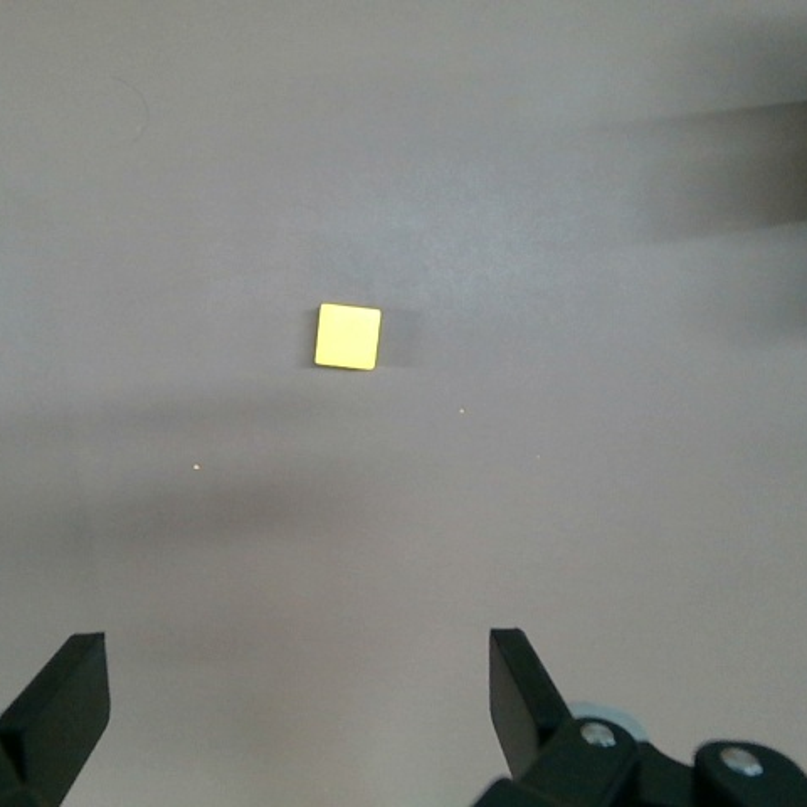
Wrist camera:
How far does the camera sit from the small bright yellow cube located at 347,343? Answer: 54.0 cm
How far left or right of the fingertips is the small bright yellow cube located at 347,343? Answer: Right 1.9 cm
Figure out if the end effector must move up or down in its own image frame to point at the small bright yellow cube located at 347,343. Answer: Up
